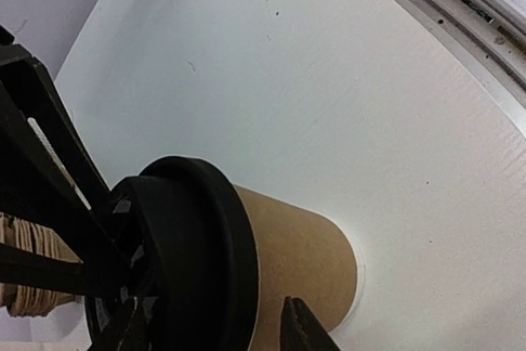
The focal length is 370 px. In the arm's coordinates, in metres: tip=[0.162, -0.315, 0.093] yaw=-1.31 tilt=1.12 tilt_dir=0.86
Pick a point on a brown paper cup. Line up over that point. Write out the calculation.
Brown paper cup: pixel (300, 257)
Where the gripper would land: (217, 316)
Gap right in the image ~ 0.001 m
Gap up in the image ~ 0.017 m
Image right, in the arm's axes = (cos(yaw), sin(yaw)) = (cos(-1.31), sin(-1.31)) = (0.258, -0.966)
Image up, in the arm's axes = (-sin(yaw), cos(yaw)) = (0.966, 0.258)
Move = gap right * image right + gap up * image up = 0.001 * (0.258, -0.966) + 0.017 * (0.966, 0.258) = (0.017, 0.003) m
Goal = tip + move = (0.162, -0.315) + (0.017, 0.003) = (0.179, -0.312) m
Length of the move = sqrt(0.017**2 + 0.003**2) = 0.017 m
Lined up already (within 0.02 m)? 0.017 < 0.02, so yes
